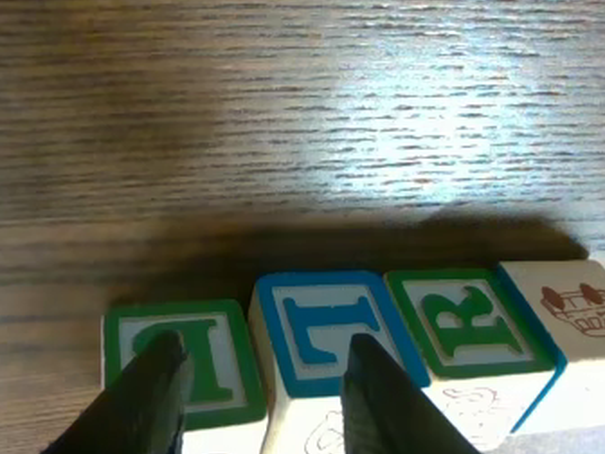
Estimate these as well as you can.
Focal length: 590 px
Relative to the TCP, is the block located at x=488, y=359 off to the right? Yes or no?
yes
Is the gripper lined up with the cube located at x=604, y=339 to within 40mm? Yes or no?
no
If the end effector travels 40mm straight along where it's pointed, does it stop short of the block located at x=488, y=359? Yes or no?
no
Let me know the depth of the cube located at x=604, y=339. [millimetres]
124
